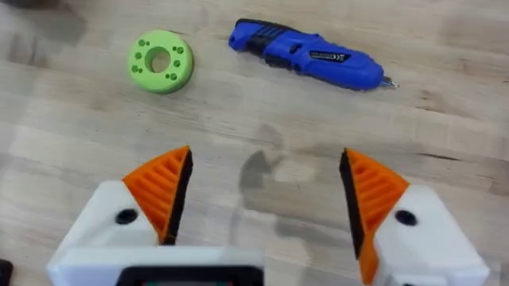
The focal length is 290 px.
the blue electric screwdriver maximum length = 21.9 centimetres
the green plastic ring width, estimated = 9.0 centimetres
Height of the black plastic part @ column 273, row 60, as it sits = 2.7 centimetres
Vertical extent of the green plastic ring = 2.2 centimetres
